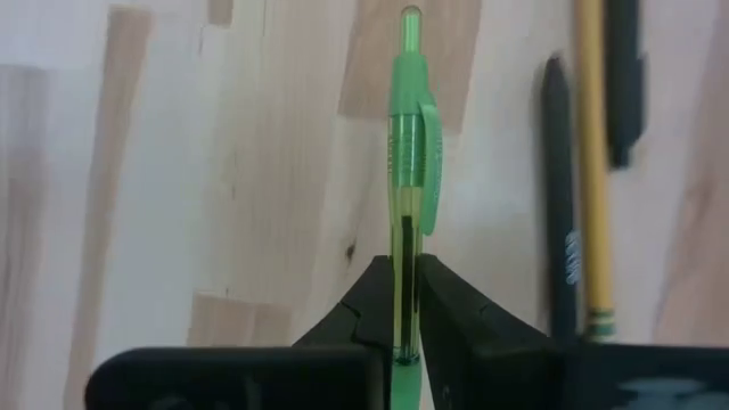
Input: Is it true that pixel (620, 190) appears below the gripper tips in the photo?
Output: no
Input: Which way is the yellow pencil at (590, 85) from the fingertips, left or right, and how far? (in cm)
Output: 7.2 cm right
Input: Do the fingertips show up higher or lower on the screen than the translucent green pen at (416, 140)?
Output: lower
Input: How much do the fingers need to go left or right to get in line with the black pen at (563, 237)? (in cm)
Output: 6.2 cm right
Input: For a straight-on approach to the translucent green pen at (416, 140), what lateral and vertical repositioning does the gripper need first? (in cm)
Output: 0.3 cm right, 3.8 cm up
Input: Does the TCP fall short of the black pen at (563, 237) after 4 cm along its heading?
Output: no
